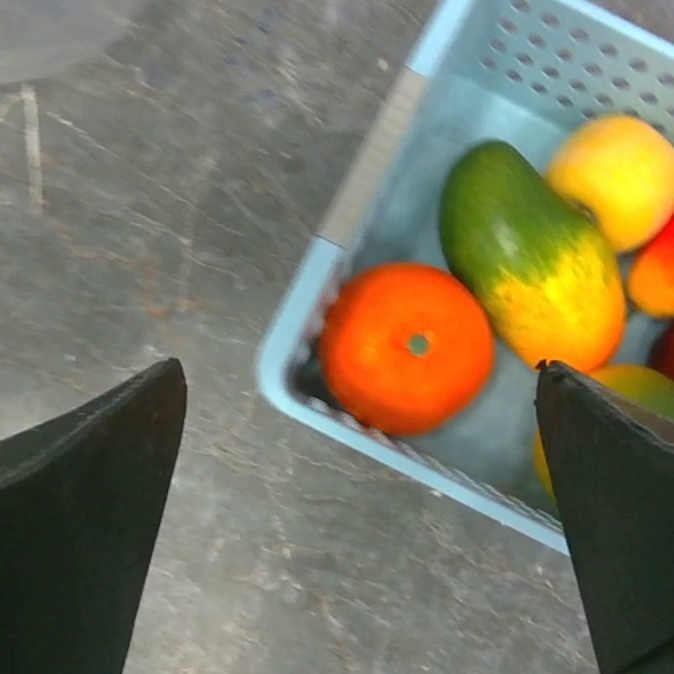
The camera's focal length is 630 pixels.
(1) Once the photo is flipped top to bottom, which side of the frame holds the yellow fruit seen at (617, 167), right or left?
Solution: right
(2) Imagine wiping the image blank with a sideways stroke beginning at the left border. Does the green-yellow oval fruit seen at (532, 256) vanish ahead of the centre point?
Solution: no
